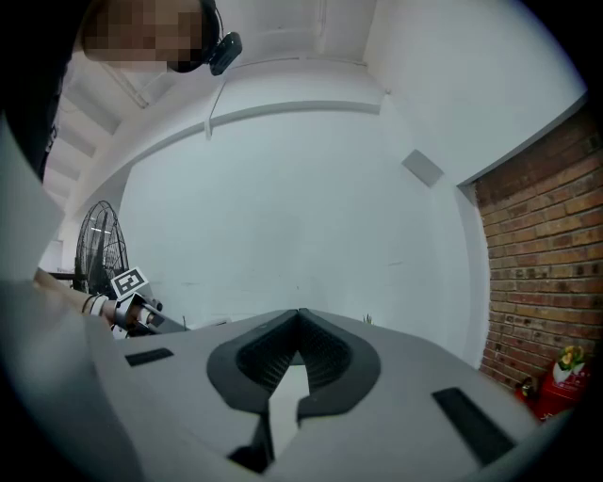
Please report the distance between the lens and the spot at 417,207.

0.67 m

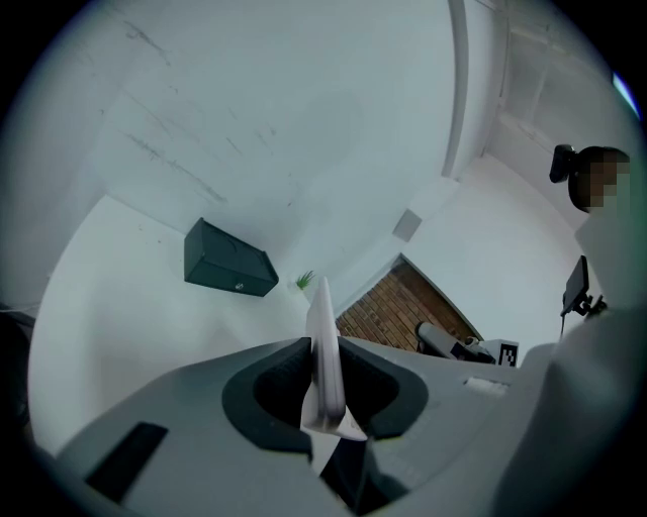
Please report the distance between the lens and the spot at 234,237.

0.41 m

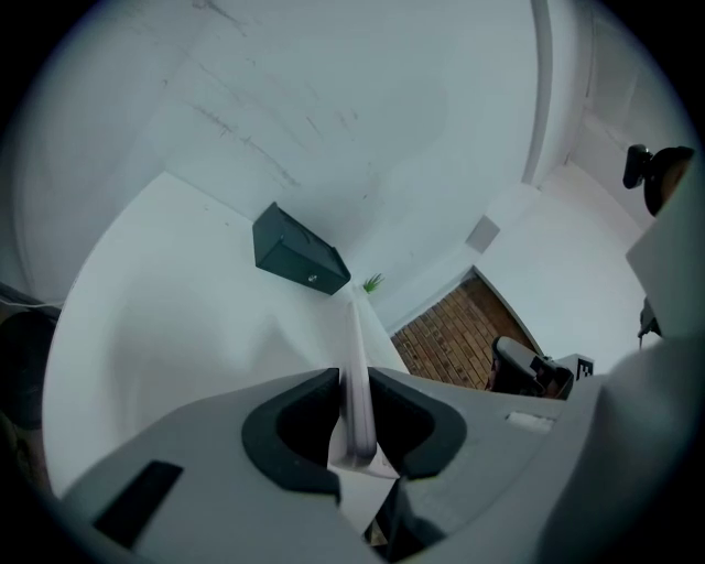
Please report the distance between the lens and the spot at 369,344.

0.51 m

